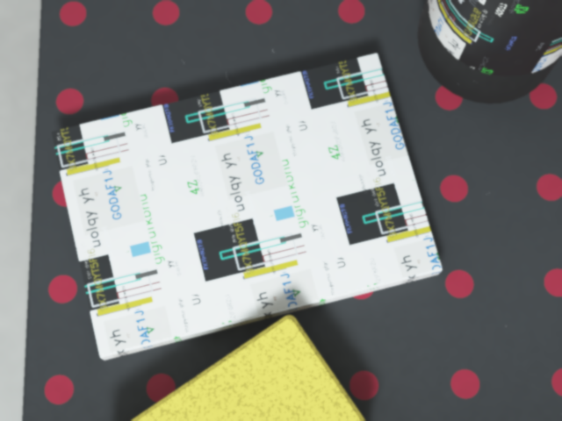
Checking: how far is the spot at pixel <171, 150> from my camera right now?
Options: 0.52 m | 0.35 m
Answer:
0.52 m
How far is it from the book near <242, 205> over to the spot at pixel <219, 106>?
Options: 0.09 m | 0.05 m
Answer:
0.05 m
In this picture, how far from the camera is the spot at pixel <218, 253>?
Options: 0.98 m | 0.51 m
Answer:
0.51 m
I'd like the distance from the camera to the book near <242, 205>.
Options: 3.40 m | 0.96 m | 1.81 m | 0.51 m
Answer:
0.51 m
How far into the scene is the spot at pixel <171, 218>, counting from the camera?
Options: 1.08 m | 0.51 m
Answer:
0.51 m
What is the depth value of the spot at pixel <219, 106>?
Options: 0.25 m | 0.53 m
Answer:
0.53 m
